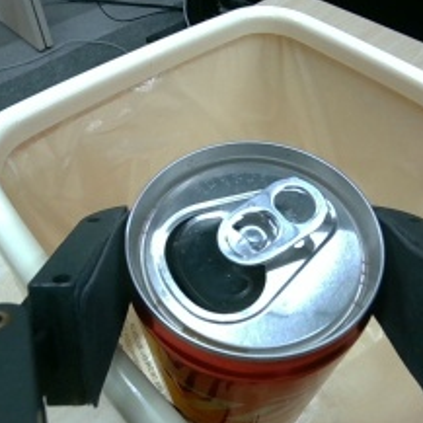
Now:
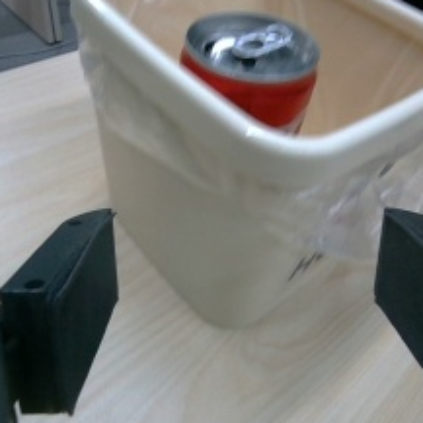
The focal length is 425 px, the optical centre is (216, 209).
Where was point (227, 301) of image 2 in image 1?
out of view
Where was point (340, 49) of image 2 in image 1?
[368, 137]
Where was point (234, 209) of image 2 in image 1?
out of view
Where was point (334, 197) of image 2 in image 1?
out of view
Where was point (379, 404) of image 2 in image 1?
out of view
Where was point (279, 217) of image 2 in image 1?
out of view
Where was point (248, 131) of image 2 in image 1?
out of view
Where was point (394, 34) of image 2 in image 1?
out of view
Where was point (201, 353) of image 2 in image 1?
out of view
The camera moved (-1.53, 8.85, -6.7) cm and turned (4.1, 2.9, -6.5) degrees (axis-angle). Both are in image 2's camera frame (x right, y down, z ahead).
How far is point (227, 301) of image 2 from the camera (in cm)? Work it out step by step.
Match in image 1: out of view, so can't triangulate
Estimated depth ≈ 22.8 cm
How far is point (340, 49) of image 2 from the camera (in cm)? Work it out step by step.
Match in image 1: (368, 137)
Lens distortion: small
Corrected for the turn = (368, 137) rotated by (-4.1, -2.9, 6.5) degrees = (348, 185)
Parallax in y = 185 − 49 = 136 px
Pixels from centre = 185 − 209 = -24 px
Depth = (focal length × move down − pixels from centre × move ahead) / parallax = (425 × 8.85 − (-24) × (-6.7)) / 136 = (3761.25 − 160.8) / 136 = 3600.45 / 136 = 26.5 cm
